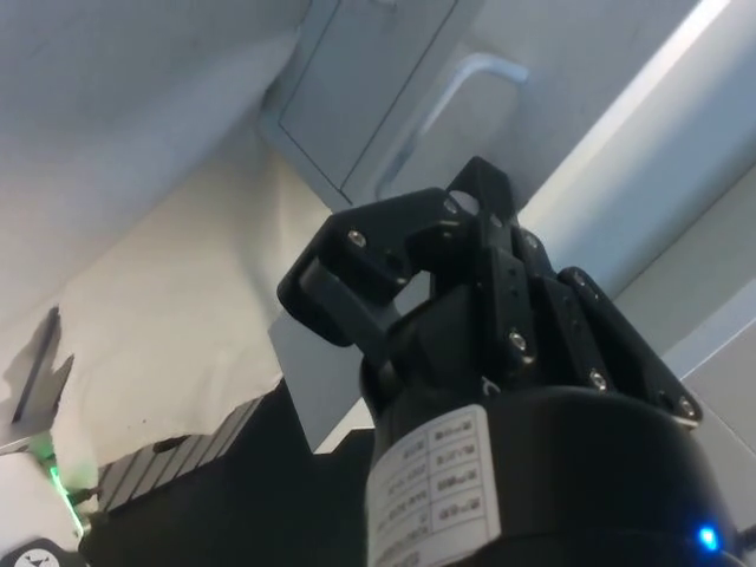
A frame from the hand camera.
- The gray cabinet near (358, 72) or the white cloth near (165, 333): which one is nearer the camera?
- The gray cabinet.
